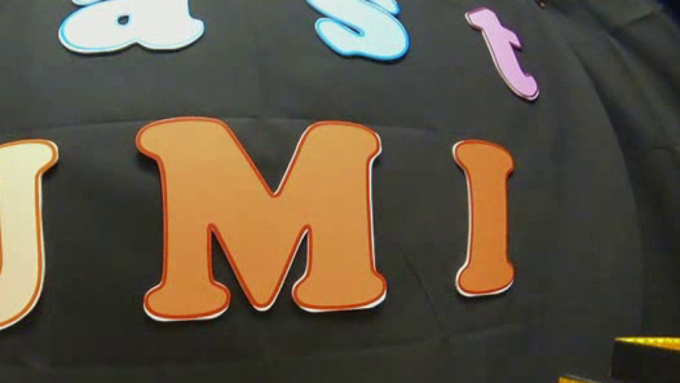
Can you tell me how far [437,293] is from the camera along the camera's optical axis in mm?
698

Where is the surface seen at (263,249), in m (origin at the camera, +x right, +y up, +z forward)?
(-0.111, -0.094, 0.585)

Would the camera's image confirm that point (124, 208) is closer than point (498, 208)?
Yes

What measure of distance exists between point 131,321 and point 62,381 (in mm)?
151

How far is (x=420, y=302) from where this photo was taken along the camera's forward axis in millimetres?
678

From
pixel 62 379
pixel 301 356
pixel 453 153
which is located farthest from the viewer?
pixel 453 153

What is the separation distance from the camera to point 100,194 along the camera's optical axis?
1.682ft

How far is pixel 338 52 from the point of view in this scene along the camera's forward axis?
0.76 m

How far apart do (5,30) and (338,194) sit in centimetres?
67.6

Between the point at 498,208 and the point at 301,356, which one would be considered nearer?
the point at 301,356

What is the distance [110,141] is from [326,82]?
1.258 ft

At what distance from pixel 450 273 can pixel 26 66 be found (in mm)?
824

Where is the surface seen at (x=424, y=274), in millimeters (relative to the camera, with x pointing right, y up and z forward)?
(150, -147, 691)

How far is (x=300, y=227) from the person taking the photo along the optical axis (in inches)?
24.24

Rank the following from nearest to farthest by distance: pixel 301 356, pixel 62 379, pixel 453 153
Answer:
pixel 62 379
pixel 301 356
pixel 453 153

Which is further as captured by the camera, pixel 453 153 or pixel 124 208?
pixel 453 153

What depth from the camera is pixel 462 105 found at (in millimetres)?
838

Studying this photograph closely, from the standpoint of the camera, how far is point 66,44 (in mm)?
562

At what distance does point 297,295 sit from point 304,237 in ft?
0.32

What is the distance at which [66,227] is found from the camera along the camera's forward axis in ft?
1.58

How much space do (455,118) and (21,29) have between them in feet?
2.70

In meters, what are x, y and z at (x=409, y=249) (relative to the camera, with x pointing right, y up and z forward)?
(0.118, -0.099, 0.685)

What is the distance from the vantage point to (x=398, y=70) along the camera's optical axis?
0.80 m
